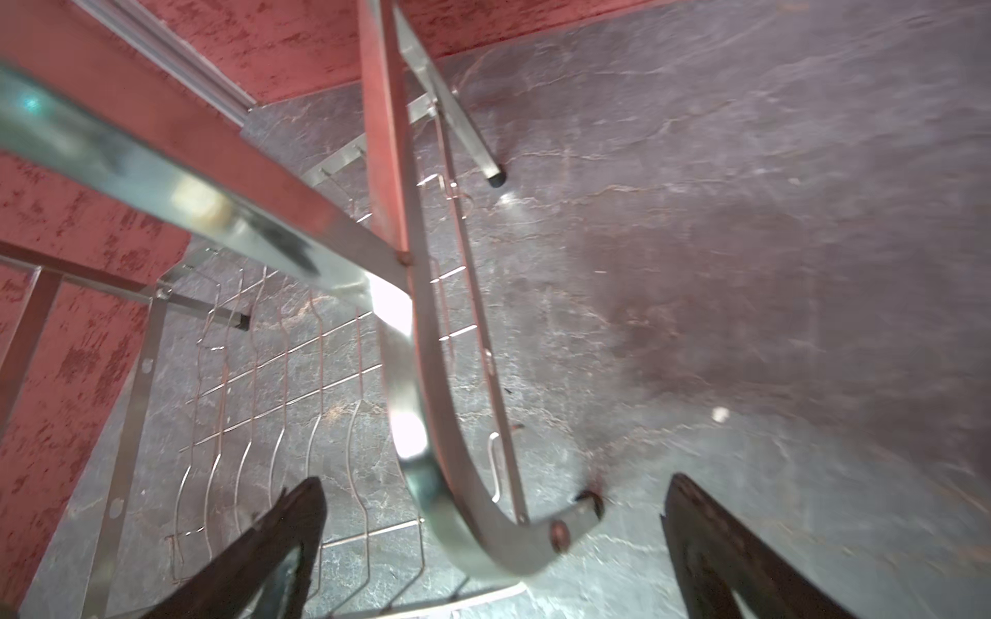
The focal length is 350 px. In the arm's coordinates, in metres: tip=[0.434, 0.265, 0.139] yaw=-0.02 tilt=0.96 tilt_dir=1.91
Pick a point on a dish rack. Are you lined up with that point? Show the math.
Dish rack: pixel (328, 372)
Where the gripper would land, going straight down: (485, 500)
Offset right in the image: about -0.214 m
Offset up in the image: about 0.078 m
Image right, in the arm's axes = (cos(yaw), sin(yaw)) = (cos(-0.02), sin(-0.02)) = (1.000, -0.020)
Image up, in the arm's axes = (-sin(yaw), cos(yaw)) = (0.020, 1.000)
Move = offset right * image right + offset up * image up = -0.214 * (1.000, -0.020) + 0.078 * (0.020, 1.000) = (-0.212, 0.082) m
Goal = tip + move = (0.434, 0.265) + (-0.212, 0.082) = (0.222, 0.347) m
Distance to move = sqrt((-0.212)^2 + 0.082^2) = 0.227 m
Lined up (within 0.02 m)? 0.227 >= 0.02, so no
